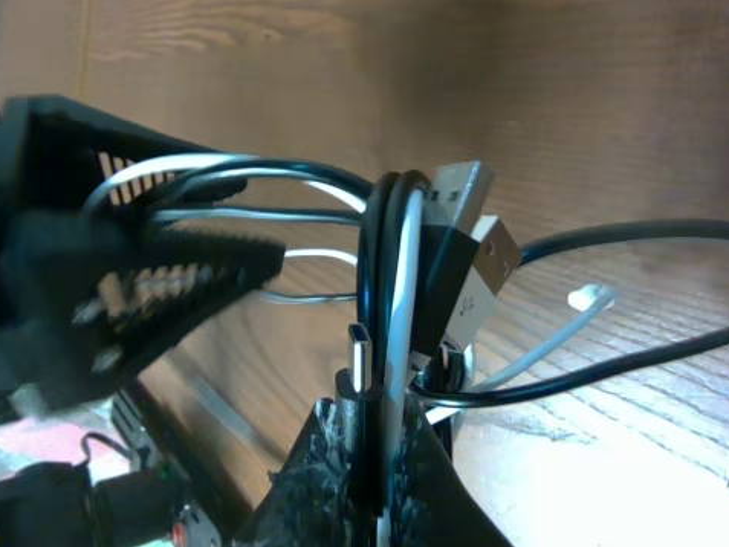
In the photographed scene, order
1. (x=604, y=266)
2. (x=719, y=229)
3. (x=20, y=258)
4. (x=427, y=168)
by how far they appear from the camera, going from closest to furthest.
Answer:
(x=20, y=258) < (x=719, y=229) < (x=604, y=266) < (x=427, y=168)

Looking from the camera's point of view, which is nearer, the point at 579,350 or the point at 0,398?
the point at 0,398

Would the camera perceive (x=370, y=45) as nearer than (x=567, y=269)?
No

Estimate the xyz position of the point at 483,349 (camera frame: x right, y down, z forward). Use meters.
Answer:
(0.059, 0.037, 0.246)

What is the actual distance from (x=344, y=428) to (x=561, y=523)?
0.601 feet

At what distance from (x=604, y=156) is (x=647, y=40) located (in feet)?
0.148

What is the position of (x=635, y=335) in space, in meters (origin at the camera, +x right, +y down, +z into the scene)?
(0.106, 0.024, 0.196)

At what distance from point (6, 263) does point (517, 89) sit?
0.212m

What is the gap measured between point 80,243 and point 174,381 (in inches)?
16.42

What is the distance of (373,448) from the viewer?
0.270ft

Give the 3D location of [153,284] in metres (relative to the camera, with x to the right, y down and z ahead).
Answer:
(-0.065, 0.004, 0.150)

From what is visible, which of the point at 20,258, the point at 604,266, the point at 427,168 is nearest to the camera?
the point at 20,258

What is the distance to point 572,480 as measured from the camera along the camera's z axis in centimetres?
21.4

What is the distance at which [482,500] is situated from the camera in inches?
9.69

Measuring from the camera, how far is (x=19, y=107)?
0.165m

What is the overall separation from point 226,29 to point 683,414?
1.432 ft

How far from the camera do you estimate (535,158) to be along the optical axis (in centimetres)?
22.5

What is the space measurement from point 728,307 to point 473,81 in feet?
0.493

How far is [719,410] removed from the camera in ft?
0.579

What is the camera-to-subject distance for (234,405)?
422mm

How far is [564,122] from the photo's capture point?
216 millimetres

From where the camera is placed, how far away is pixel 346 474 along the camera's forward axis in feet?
0.258

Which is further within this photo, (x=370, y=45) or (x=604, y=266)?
(x=370, y=45)
